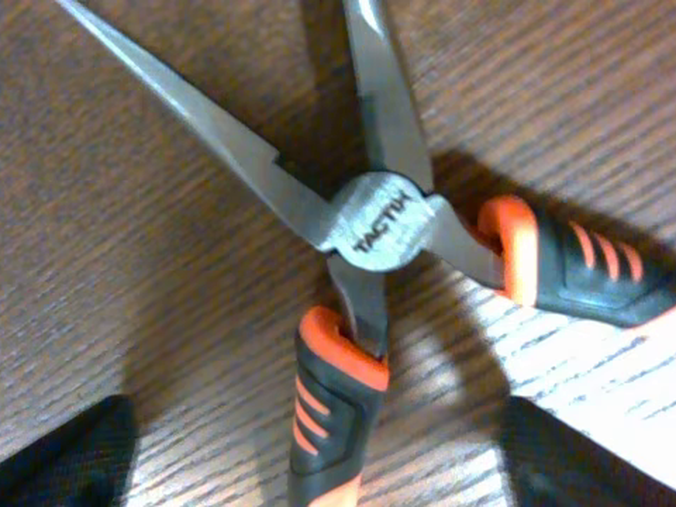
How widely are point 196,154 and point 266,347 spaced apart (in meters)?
0.040

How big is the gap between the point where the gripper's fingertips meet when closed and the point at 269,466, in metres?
0.017

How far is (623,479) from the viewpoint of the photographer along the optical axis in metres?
0.063

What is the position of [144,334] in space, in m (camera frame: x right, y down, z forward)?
(-0.040, 0.017, 0.091)

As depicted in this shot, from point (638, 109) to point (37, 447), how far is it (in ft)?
0.377

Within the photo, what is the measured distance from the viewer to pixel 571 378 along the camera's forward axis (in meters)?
0.098

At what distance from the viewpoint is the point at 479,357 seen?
96mm

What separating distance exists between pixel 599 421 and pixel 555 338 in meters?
0.023

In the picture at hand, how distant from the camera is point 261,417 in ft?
0.319

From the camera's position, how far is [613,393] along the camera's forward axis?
9.9 centimetres

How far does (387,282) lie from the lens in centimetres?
9.0

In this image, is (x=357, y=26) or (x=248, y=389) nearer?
(x=357, y=26)

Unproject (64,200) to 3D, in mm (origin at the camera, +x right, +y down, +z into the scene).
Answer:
(-52, -10, 83)

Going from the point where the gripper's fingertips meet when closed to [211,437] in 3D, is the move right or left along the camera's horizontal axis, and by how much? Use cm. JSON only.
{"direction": "left", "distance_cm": 2.3}

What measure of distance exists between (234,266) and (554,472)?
0.065 m

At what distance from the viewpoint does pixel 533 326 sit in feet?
0.309

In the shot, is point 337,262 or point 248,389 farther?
point 248,389

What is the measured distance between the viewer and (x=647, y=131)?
0.085 m

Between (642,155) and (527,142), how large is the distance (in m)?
0.022

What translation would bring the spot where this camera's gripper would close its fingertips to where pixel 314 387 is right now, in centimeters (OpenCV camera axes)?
(0.1, -1.2, -1.7)

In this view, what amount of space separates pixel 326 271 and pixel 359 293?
0.045ft

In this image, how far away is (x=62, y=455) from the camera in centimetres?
6.7

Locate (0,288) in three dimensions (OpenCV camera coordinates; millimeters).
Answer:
(-68, 7, 87)

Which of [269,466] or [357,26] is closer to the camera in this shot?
[357,26]
